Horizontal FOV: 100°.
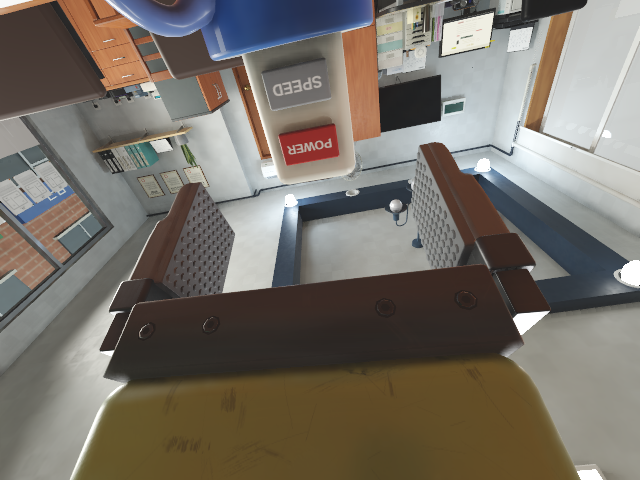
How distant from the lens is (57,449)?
169.3 cm

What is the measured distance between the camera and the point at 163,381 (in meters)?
0.062

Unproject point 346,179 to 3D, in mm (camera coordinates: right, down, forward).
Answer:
(376, -858, 3800)

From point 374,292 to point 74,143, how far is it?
14.911 feet

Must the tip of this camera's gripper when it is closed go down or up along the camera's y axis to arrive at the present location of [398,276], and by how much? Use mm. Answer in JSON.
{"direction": "down", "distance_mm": 30}

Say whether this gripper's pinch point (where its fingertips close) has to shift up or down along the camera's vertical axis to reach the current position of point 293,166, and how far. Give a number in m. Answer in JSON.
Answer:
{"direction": "up", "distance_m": 0.022}

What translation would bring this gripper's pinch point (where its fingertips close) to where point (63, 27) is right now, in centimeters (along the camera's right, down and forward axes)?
(-55.8, -44.4, 45.7)

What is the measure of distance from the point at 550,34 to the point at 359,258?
293.9 centimetres

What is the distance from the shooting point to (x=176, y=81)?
2542mm

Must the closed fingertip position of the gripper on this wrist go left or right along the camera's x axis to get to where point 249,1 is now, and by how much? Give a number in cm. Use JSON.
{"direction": "left", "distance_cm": 2.1}

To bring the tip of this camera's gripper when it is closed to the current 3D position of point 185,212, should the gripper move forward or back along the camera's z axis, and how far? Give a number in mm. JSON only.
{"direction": "back", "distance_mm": 21}

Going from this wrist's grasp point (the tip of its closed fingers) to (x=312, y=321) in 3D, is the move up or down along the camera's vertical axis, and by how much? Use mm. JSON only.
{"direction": "down", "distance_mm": 41}

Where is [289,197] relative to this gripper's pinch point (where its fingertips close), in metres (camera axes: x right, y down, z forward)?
(-0.386, -0.521, 3.292)

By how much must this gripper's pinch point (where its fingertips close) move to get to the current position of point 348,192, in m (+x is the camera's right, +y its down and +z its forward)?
(0.375, -0.598, 3.366)

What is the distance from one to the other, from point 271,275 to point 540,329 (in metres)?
2.123

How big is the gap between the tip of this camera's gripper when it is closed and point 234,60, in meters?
0.638

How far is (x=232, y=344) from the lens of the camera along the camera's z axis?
63 millimetres

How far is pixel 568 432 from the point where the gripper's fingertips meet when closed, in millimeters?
1951

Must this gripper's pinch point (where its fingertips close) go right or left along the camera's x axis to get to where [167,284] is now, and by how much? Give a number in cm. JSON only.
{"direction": "left", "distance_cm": 4.8}

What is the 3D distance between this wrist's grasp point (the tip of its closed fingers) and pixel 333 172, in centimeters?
4.0
